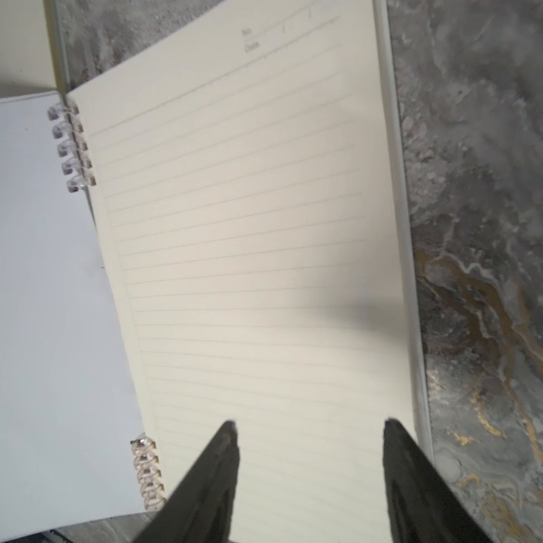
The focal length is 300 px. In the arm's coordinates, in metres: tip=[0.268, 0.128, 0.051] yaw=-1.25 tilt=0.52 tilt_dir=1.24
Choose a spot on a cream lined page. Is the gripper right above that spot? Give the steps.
Cream lined page: pixel (234, 125)
Going straight down, the gripper lands at: (356, 373)
Gap right in the picture: about -0.059 m
Gap up in the picture: about 0.102 m
Picture right, in the arm's axes = (cos(yaw), sin(yaw)) = (cos(-1.25), sin(-1.25)) = (0.315, -0.949)
Picture up, in the arm's axes = (-sin(yaw), cos(yaw)) = (0.949, 0.315)
Move = gap right * picture right + gap up * picture up = -0.059 * (0.315, -0.949) + 0.102 * (0.949, 0.315) = (0.078, 0.088) m
Goal = tip + move = (0.268, 0.128) + (0.078, 0.088) = (0.346, 0.216) m
Distance to move = sqrt(0.078^2 + 0.088^2) = 0.118 m
Lined up (within 0.02 m)? 0.118 >= 0.02, so no
